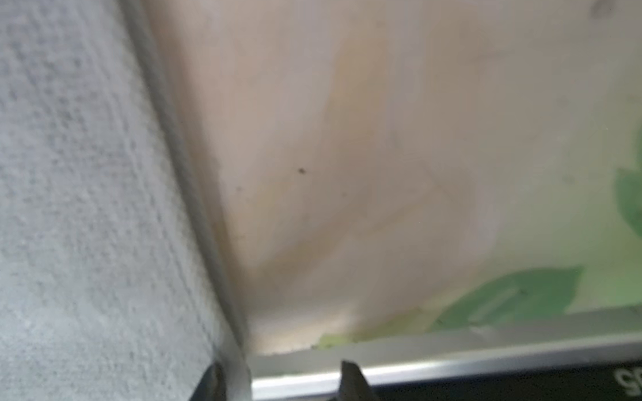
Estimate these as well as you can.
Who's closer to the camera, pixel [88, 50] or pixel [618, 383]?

pixel [88, 50]

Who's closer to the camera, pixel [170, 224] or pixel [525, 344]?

pixel [170, 224]

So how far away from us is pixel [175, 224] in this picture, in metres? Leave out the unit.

0.078

